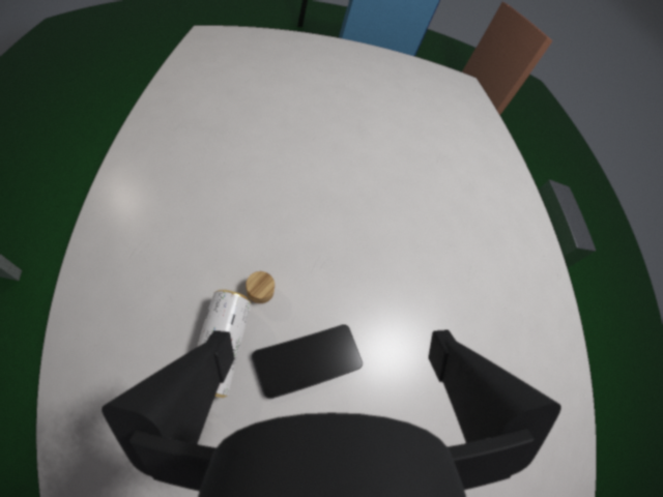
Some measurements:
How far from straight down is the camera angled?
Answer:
~30°
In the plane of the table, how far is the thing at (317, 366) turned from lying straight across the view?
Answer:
~20°
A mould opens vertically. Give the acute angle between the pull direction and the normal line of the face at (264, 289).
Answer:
~1°
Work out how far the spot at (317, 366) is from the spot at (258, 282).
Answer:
~140 mm
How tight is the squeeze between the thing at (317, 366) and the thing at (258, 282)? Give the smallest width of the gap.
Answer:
~61 mm
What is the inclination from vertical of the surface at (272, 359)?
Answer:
~90°
